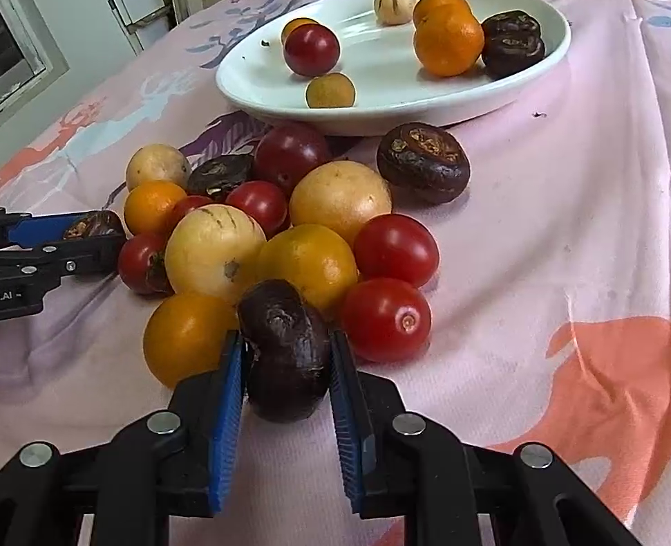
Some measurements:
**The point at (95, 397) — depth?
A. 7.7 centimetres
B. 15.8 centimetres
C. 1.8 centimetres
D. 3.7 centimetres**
B.

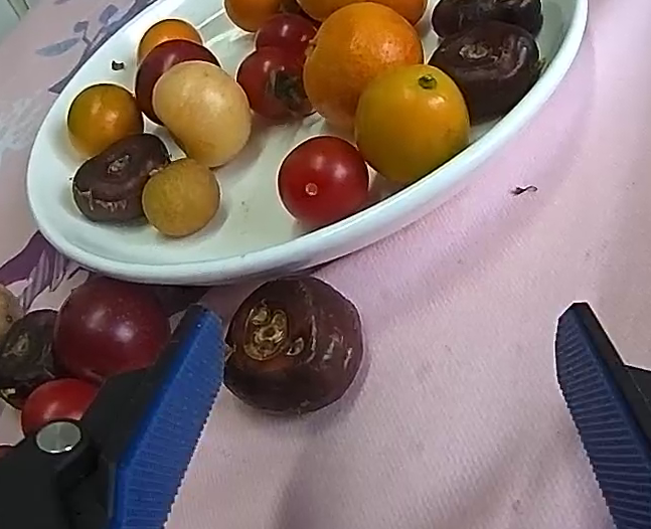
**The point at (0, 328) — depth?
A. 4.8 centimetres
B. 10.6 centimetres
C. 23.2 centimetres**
C.

